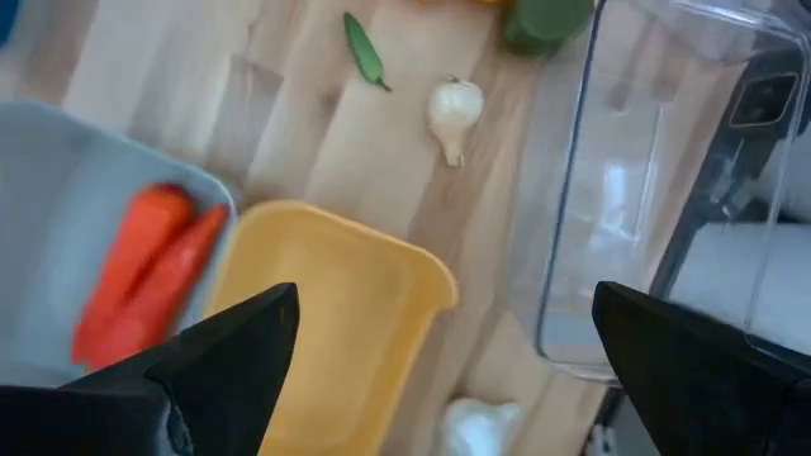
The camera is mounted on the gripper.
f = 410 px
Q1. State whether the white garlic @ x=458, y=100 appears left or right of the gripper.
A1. Right.

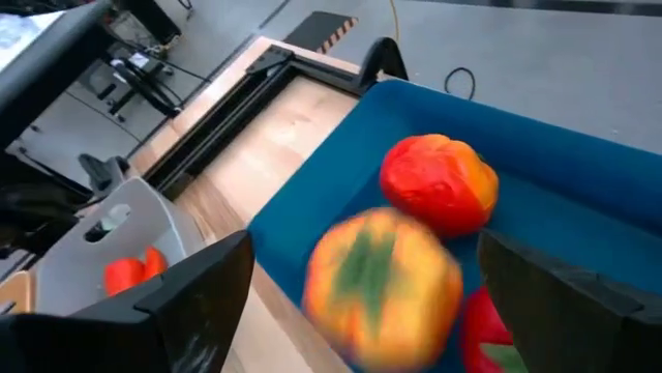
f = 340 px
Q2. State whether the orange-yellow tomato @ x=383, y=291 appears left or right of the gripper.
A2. Right.

